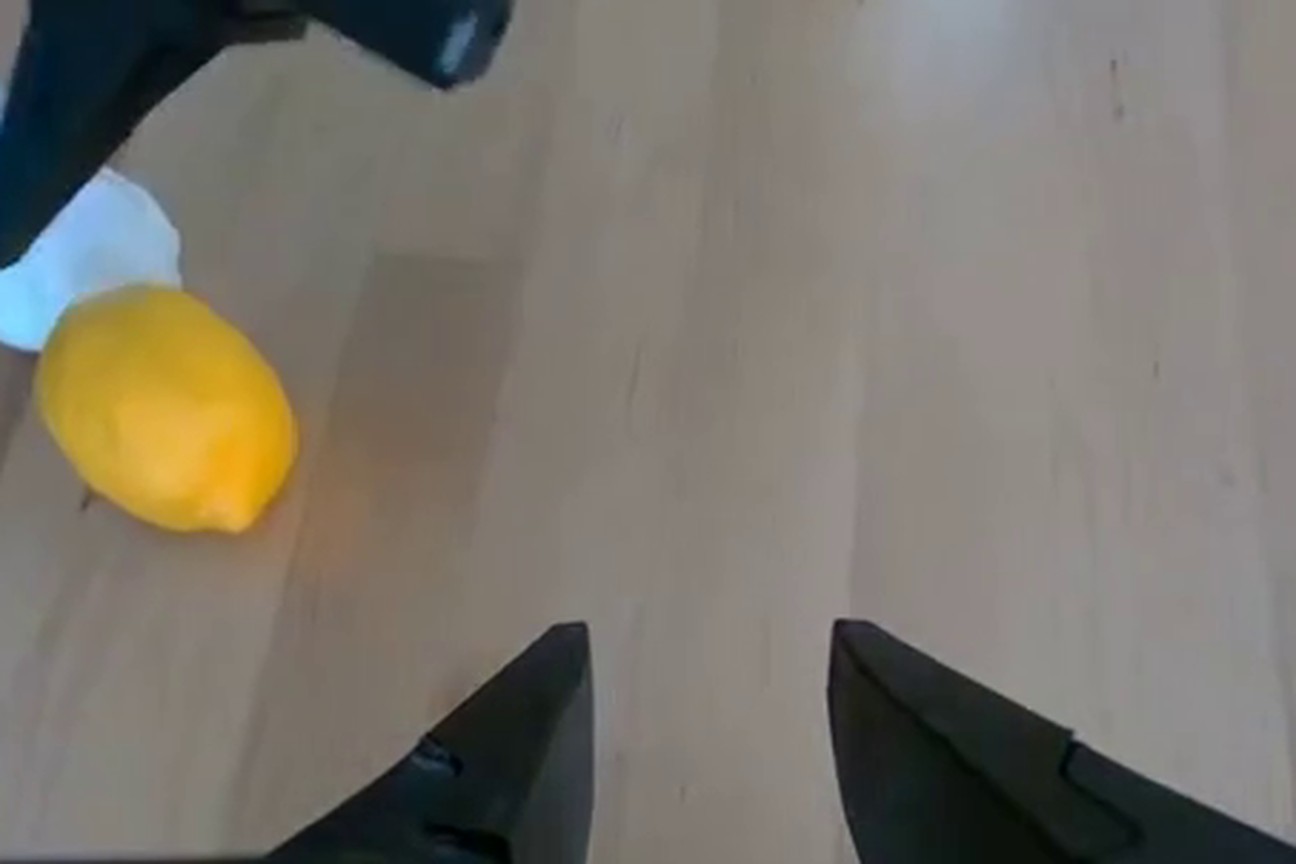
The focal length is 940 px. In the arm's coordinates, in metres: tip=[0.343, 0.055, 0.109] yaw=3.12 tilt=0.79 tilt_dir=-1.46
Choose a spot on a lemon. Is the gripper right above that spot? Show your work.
Lemon: pixel (167, 410)
Where the gripper would land: (721, 798)
Gap right in the image: about -0.122 m
Gap up in the image: about 0.080 m
Image right, in the arm's axes = (cos(yaw), sin(yaw)) = (cos(3.12), sin(3.12)) = (-1.000, 0.022)
Image up, in the arm's axes = (-sin(yaw), cos(yaw)) = (-0.022, -1.000)
Move = gap right * image right + gap up * image up = -0.122 * (-1.000, 0.022) + 0.080 * (-0.022, -1.000) = (0.120, -0.083) m
Target = tip + move = (0.343, 0.055) + (0.120, -0.083) = (0.463, -0.028) m
Distance to move = sqrt(0.120^2 + (-0.083)^2) = 0.146 m
Lined up (within 0.02 m)? 0.146 >= 0.02, so no
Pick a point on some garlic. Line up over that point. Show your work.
Garlic: pixel (110, 244)
Where the gripper would land: (721, 798)
Gap right in the image: about -0.155 m
Gap up in the image: about 0.138 m
Image right, in the arm's axes = (cos(yaw), sin(yaw)) = (cos(3.12), sin(3.12)) = (-1.000, 0.022)
Image up, in the arm's axes = (-sin(yaw), cos(yaw)) = (-0.022, -1.000)
Move = gap right * image right + gap up * image up = -0.155 * (-1.000, 0.022) + 0.138 * (-0.022, -1.000) = (0.152, -0.141) m
Target = tip + move = (0.343, 0.055) + (0.152, -0.141) = (0.495, -0.086) m
Distance to move = sqrt(0.152^2 + (-0.141)^2) = 0.207 m
Lined up before moving (within 0.02 m)? 0.207 >= 0.02, so no
